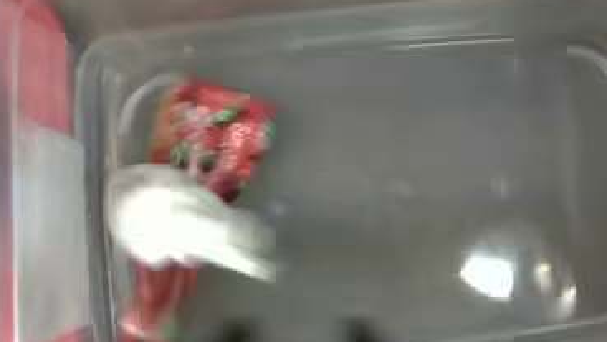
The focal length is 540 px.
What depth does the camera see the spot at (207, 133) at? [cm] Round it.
26 cm
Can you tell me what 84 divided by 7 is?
It's 12
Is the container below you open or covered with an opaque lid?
Not covered by an opaque lid
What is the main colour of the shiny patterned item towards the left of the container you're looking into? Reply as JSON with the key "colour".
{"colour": "red"}
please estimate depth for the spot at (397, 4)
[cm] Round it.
29 cm
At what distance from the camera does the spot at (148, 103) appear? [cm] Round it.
27 cm
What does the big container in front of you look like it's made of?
It looks like it's made of clear plastic.
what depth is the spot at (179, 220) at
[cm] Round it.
24 cm
